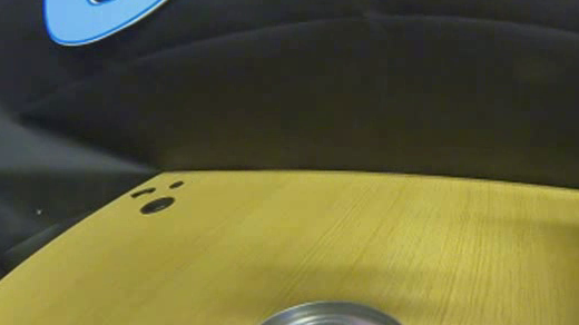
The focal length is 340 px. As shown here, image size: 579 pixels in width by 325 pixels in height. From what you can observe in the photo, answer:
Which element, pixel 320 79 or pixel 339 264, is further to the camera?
pixel 320 79

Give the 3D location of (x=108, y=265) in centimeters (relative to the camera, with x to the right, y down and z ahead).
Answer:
(-22.2, 11.3, 34.1)

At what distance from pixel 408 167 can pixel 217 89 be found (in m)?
0.277

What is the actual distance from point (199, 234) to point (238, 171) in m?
0.191

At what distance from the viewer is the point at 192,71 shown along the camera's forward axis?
423mm

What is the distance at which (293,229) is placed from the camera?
1.088ft

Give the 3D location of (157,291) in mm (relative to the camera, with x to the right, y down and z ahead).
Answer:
(-128, 122, 275)

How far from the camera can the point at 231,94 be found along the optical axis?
433mm

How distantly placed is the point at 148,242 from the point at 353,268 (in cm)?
25.2

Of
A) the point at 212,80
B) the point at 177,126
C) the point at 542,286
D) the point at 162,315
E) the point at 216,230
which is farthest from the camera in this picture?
the point at 177,126

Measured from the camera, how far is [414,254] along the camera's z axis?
258 millimetres

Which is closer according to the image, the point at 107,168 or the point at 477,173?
the point at 477,173

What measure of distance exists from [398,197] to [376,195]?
0.024 meters

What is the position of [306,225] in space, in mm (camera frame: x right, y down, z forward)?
(18, 72, 337)

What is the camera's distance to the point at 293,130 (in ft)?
1.477

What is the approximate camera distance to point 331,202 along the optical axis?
37.5 centimetres

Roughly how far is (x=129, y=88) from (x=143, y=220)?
0.234m

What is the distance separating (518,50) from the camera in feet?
0.823

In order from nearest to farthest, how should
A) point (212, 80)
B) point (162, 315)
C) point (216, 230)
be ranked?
point (162, 315) → point (216, 230) → point (212, 80)

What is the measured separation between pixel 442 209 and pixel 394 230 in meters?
0.067

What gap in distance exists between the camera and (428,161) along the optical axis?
404 mm

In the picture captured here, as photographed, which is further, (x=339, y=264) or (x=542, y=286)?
(x=339, y=264)

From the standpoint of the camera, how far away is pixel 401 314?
0.197m
